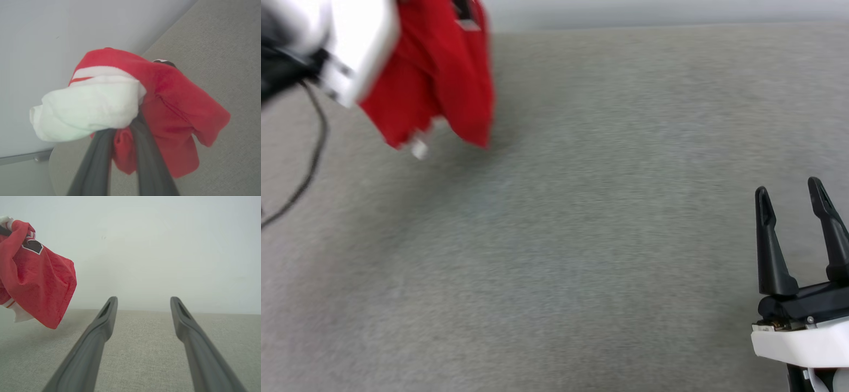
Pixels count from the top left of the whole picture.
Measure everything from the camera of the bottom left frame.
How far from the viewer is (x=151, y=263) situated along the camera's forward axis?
1.766 ft

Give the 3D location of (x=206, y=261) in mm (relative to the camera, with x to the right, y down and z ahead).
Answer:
(287, -122, 478)

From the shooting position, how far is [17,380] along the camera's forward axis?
9.83 inches

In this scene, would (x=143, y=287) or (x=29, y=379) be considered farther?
(x=143, y=287)

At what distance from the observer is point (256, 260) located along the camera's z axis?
42.8cm

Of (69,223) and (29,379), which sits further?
(69,223)

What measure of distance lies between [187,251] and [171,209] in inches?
6.21

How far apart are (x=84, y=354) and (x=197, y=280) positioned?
1.769ft

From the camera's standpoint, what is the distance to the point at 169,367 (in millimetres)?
232

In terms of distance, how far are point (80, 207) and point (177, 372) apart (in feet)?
2.10

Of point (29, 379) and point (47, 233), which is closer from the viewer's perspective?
point (29, 379)

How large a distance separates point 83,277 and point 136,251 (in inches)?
11.53

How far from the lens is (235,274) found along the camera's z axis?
464 millimetres

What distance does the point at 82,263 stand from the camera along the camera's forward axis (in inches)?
24.67

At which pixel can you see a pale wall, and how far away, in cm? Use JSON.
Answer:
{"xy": [185, 250], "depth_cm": 48.5}

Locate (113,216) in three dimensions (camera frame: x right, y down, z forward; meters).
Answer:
(-0.067, -0.300, 0.514)

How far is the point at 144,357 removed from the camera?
0.26 m

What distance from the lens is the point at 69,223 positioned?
0.57 m
